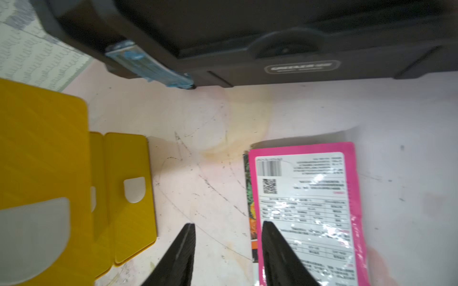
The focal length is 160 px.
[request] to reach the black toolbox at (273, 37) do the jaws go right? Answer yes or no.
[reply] yes
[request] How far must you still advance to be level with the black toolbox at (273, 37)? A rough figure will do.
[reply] Around 5 centimetres to go.
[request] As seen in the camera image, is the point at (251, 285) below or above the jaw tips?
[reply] The point at (251, 285) appears below the jaw tips in the camera image.
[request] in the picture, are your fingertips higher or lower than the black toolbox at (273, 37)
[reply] In the picture, the fingertips appear lower than the black toolbox at (273, 37).
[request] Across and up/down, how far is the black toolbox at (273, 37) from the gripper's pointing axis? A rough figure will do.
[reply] Go 3 centimetres right and 10 centimetres up.
